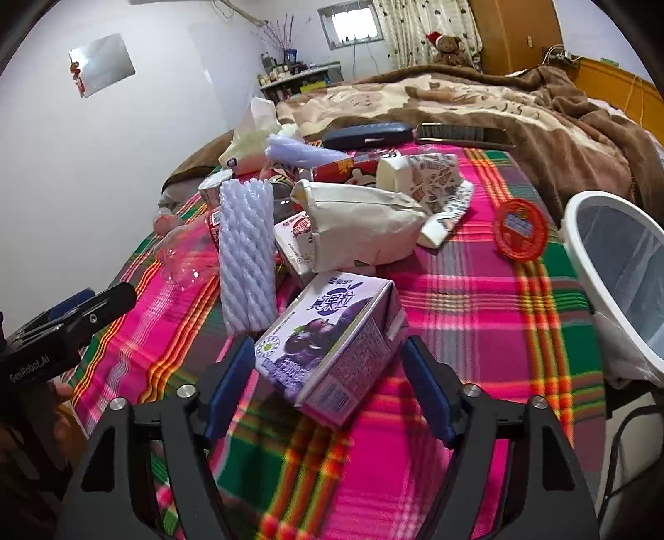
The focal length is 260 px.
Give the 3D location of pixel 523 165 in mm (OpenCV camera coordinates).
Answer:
(437, -242, 398)

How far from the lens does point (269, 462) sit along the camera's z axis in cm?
10.8

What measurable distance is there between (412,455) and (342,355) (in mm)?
63

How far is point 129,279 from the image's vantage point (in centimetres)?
29.7

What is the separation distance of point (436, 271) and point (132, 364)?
0.277m

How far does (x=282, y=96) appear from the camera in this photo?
6.672 ft

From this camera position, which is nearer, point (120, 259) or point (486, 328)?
point (486, 328)

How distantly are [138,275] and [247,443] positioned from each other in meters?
0.301

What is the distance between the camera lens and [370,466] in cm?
9.6

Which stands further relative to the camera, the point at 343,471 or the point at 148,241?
the point at 148,241

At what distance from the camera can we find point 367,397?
0.399 feet

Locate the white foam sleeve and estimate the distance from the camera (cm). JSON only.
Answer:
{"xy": [246, 253], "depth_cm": 16.0}

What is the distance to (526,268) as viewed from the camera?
14.2 cm

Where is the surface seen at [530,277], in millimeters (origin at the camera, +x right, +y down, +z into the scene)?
(142, 1, 136)

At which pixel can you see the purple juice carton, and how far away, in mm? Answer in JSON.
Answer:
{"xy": [332, 344], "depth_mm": 104}

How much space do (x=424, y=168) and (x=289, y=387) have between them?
181 millimetres

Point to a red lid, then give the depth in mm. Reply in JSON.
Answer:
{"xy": [520, 229], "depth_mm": 134}

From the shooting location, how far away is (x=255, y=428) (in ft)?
0.408

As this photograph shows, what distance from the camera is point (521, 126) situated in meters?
0.396

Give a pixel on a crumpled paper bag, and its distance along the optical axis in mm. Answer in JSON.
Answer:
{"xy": [361, 232], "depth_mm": 141}

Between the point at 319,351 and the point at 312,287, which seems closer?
the point at 319,351

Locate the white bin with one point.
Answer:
(613, 270)
